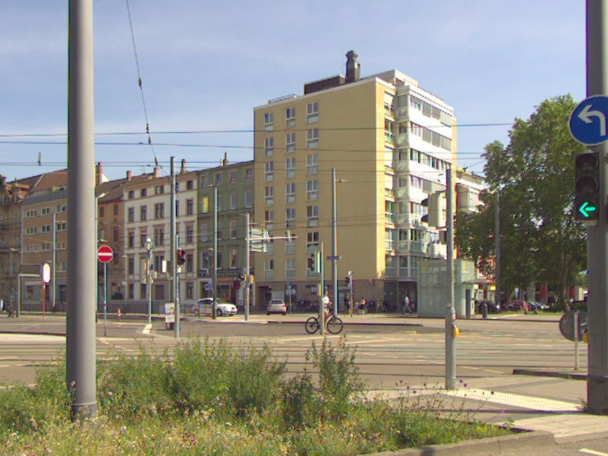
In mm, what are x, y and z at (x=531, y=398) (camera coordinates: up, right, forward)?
(-2275, 3094, 9399)

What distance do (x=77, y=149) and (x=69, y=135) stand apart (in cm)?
17

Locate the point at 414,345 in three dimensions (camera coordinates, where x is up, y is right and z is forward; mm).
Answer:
(-3171, 2997, 18559)

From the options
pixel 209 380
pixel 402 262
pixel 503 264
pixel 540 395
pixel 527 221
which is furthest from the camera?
pixel 527 221

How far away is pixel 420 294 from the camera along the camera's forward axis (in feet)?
170

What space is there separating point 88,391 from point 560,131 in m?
6.73

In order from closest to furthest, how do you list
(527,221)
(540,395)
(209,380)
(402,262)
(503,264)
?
1. (209,380)
2. (540,395)
3. (503,264)
4. (402,262)
5. (527,221)

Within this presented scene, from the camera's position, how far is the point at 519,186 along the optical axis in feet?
213

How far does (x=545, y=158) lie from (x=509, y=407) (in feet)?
193

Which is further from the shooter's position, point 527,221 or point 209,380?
point 527,221

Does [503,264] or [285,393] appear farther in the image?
[503,264]

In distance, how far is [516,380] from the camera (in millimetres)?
11553

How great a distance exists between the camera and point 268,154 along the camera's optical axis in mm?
75366

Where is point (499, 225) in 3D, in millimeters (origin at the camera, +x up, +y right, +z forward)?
(77, 18319, 65873)

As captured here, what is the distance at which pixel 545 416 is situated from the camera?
787 cm

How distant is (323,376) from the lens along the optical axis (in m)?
7.45

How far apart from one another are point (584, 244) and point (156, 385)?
225 feet

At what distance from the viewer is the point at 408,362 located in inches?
566

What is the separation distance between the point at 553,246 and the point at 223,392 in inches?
2643

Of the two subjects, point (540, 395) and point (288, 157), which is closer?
point (540, 395)

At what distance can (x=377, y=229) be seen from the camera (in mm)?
68188

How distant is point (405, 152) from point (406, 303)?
16.7 metres

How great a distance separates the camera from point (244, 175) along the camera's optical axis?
7755 centimetres
